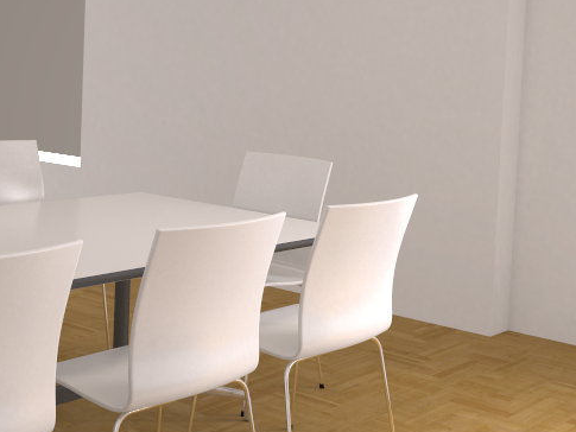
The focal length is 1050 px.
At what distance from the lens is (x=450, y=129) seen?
5.32 meters

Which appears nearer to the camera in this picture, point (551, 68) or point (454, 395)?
point (454, 395)

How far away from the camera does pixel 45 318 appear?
2393 mm

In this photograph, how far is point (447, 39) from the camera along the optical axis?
5286mm

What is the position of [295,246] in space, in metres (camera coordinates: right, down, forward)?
(0.03, 0.10, 3.64)

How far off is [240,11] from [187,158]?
3.29 feet

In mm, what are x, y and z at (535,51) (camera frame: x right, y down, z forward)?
(1234, -819, 5175)

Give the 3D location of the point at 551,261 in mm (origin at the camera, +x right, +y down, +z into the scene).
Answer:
(1310, 226, 5236)

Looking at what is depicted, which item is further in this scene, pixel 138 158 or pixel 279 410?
pixel 138 158

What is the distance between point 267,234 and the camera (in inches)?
113

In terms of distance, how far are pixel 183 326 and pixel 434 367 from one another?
7.33 feet

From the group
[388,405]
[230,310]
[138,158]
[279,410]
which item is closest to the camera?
[230,310]

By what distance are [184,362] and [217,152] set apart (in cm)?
371

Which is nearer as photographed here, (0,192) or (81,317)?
(0,192)

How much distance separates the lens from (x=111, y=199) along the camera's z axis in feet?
14.5

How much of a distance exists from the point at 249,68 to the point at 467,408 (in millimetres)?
2713

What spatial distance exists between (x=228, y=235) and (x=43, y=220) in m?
1.36

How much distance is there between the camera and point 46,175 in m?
7.50

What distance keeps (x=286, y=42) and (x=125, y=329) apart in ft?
8.48

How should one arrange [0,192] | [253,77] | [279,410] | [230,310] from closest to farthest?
[230,310], [279,410], [0,192], [253,77]

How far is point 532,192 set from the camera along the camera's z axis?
17.3 ft

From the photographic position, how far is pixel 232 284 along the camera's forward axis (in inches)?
112

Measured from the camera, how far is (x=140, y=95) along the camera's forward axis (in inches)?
268
